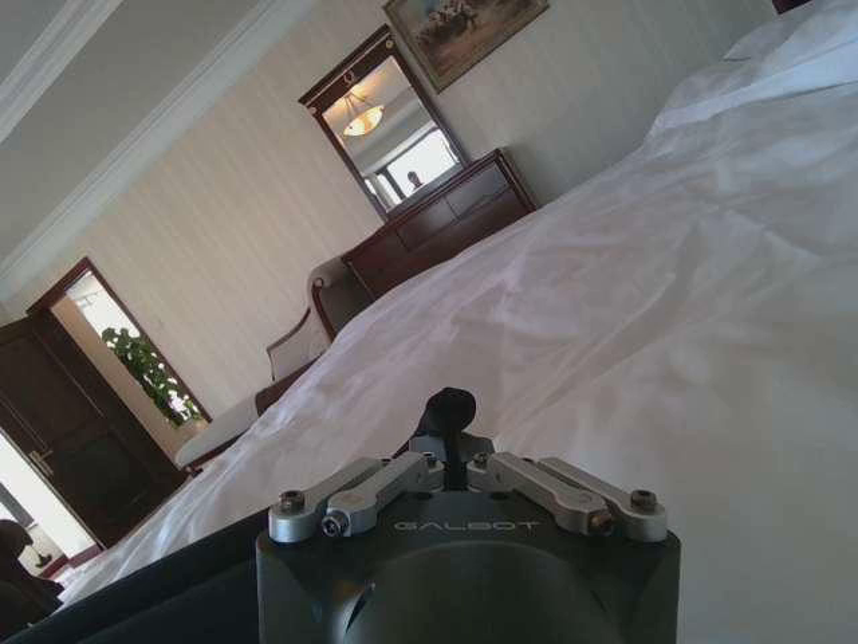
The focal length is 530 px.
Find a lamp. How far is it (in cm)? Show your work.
Location: (365, 121)
Endpoints: (347, 114), (382, 114)
Size in pixels = 382 - 347 = 35 px
Real size: about 23.2 cm
Distance from the camera = focal length * real size / size in pixels = 530 * 23.2 / 35 = 351.3 cm
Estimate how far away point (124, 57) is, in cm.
294.7
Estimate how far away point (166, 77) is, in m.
3.396
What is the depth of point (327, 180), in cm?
364.5
